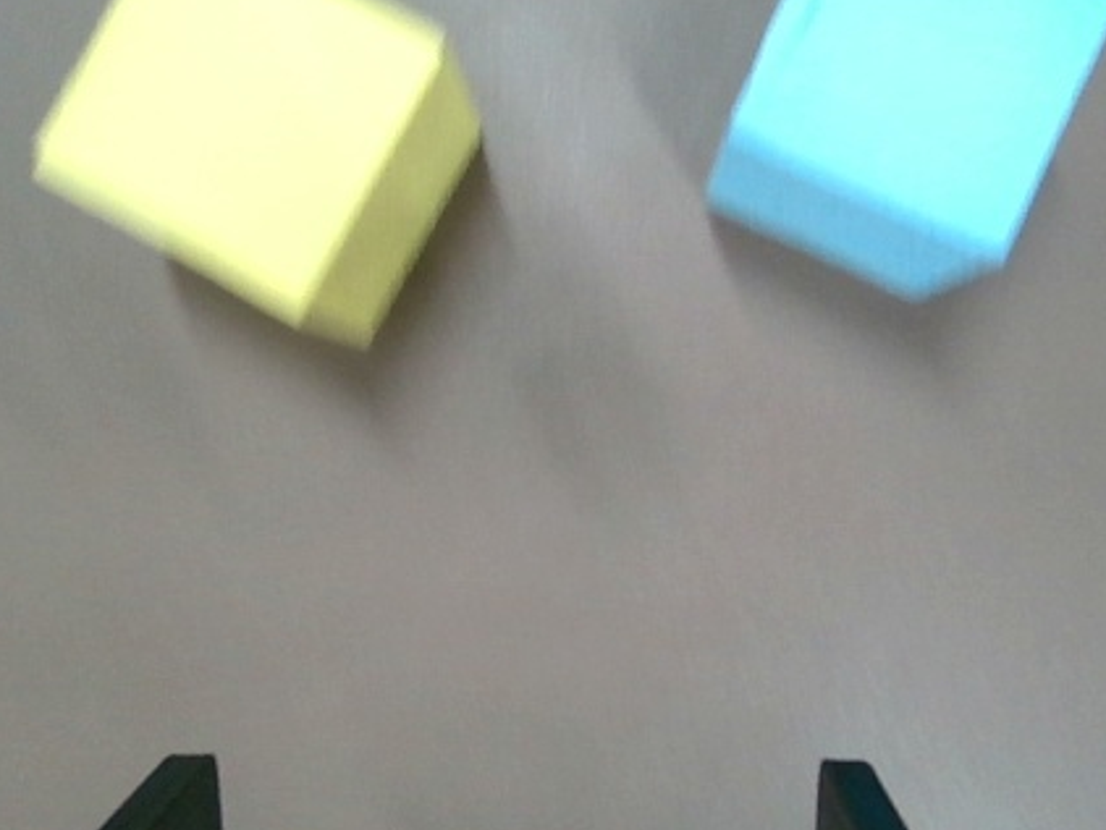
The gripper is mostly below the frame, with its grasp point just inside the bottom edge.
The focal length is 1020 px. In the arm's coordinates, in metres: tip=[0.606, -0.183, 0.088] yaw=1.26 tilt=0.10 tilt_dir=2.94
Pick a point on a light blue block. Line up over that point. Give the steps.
Light blue block: at (944, 17)
Where the gripper would land: (546, 687)
Error right in the image ≈ 0.081 m
Error up in the image ≈ 0.143 m
Image right, in the arm's axes = (cos(yaw), sin(yaw)) = (cos(1.26), sin(1.26)) = (0.306, 0.952)
Image up, in the arm's axes = (-sin(yaw), cos(yaw)) = (-0.952, 0.306)
Move = error right × image right + error up × image up = 0.081 × (0.306, 0.952) + 0.143 × (-0.952, 0.306) = (-0.111, 0.121) m
New position = tip + move = (0.606, -0.183) + (-0.111, 0.121) = (0.495, -0.062) m
Length of the move = √((-0.111)² + 0.121²) = 0.164 m
Lined up before moving (within 0.02 m)? 0.164 ≥ 0.02, so no
